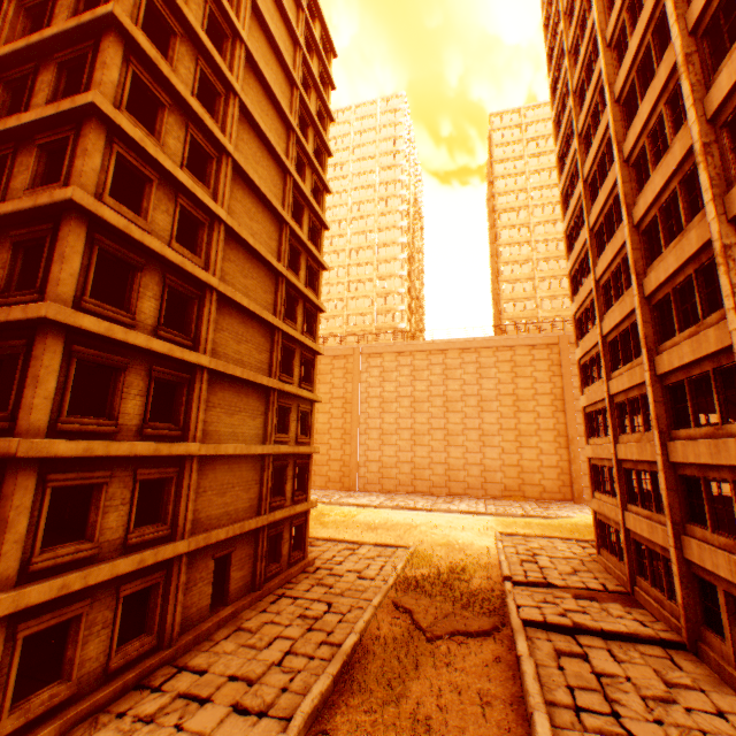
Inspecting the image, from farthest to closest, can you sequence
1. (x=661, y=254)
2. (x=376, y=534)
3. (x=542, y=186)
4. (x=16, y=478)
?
(x=542, y=186) > (x=376, y=534) > (x=661, y=254) > (x=16, y=478)

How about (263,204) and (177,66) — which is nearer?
(177,66)

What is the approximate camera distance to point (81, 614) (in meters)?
9.20

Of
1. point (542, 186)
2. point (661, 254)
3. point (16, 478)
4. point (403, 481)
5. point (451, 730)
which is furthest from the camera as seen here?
point (542, 186)

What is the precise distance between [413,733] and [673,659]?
27.8 ft

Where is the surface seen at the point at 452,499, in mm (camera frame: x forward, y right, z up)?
(39656, 9109, -14190)

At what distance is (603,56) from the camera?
16516mm

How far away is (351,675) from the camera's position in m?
10.5

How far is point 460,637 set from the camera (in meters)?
12.9

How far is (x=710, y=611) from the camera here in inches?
433

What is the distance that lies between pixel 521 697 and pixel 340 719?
15.6 feet

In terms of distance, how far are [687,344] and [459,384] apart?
111 feet

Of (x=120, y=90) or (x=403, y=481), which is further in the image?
(x=403, y=481)

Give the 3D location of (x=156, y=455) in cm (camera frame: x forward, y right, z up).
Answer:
(1159, -664, -277)

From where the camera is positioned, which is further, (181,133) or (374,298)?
(374,298)

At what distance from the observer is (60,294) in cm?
897

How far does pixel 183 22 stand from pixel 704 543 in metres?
24.4

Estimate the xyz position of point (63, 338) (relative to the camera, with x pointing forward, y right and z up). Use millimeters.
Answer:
(9008, -7446, 718)

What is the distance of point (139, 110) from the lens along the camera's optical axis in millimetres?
13328

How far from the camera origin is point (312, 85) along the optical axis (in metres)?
24.4

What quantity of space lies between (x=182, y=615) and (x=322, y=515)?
20.1 m

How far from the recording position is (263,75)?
1802 cm

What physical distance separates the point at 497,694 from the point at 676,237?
1461 cm
